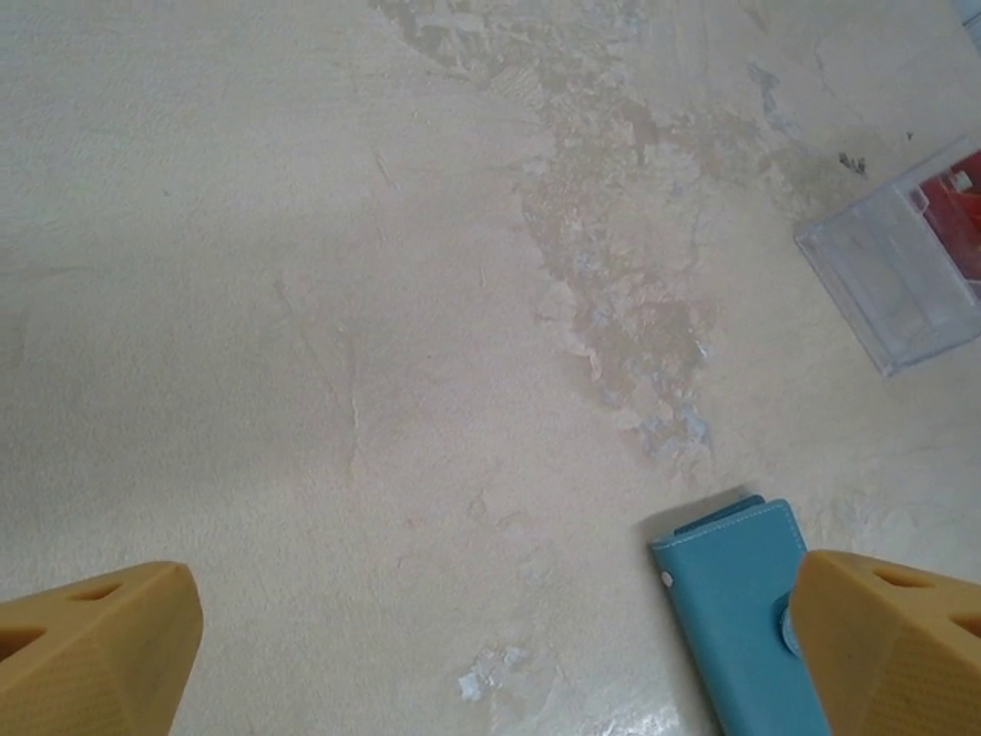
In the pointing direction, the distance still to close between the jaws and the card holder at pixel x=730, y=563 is 5 inches.
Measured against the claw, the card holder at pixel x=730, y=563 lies right.
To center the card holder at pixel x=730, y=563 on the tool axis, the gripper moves 4 inches right and 5 inches down.
